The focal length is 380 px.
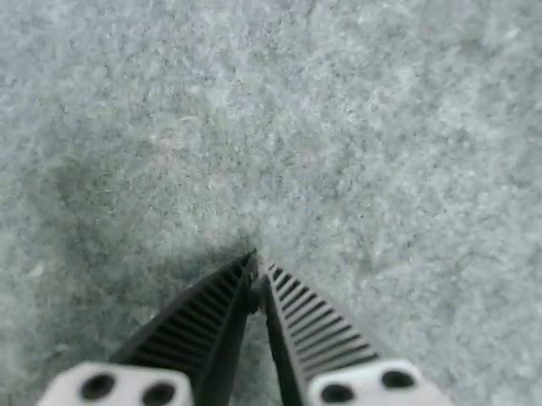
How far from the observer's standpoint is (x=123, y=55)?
0.14 m

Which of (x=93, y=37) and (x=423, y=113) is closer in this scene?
(x=423, y=113)

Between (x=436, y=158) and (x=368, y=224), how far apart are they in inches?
1.15

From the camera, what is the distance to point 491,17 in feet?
0.39

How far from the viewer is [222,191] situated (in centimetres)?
13.4

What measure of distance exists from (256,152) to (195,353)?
7.0 centimetres

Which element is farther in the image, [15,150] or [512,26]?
[15,150]

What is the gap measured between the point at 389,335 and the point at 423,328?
0.035 feet

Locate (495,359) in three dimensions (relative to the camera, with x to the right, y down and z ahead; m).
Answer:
(0.068, 0.047, 0.116)

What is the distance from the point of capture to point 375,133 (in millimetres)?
124

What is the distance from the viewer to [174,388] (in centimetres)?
7.0

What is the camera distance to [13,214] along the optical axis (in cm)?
15.1

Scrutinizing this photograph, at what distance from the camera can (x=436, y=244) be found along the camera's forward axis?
0.393ft

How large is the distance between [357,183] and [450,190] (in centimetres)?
2.8

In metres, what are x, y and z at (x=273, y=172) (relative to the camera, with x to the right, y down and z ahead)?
(0.001, -0.011, 0.131)

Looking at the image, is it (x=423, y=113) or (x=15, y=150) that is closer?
(x=423, y=113)

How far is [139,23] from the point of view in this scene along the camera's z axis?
0.468 feet

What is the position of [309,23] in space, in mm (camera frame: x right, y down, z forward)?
(13, -61, 129)

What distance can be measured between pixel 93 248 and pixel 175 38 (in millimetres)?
83

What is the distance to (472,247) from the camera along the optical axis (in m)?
0.12

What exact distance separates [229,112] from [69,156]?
0.216ft
